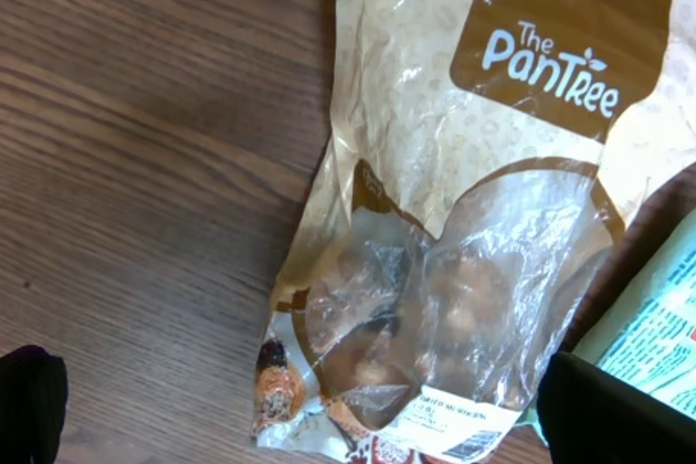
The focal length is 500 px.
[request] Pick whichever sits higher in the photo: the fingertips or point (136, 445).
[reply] the fingertips
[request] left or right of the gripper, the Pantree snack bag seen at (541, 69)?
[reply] right
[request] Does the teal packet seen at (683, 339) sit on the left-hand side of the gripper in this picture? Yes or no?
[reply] no
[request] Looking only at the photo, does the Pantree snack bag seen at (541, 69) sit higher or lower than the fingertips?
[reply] higher
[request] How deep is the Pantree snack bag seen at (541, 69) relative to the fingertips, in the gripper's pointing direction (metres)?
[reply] about 0.089 m
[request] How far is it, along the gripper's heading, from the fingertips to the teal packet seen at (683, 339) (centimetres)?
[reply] about 7.5 cm
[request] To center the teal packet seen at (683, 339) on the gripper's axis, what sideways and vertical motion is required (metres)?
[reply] right by 0.150 m, down by 0.058 m
